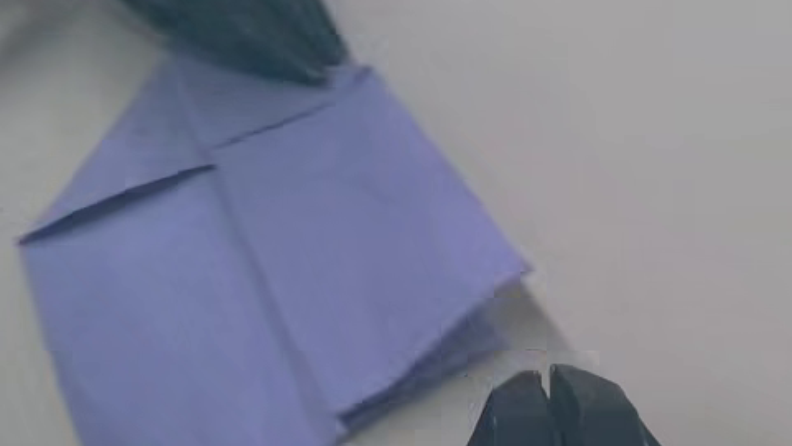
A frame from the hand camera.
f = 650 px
the paper grip opening (mm) = 85
distance camera to the paper (mm) = 125
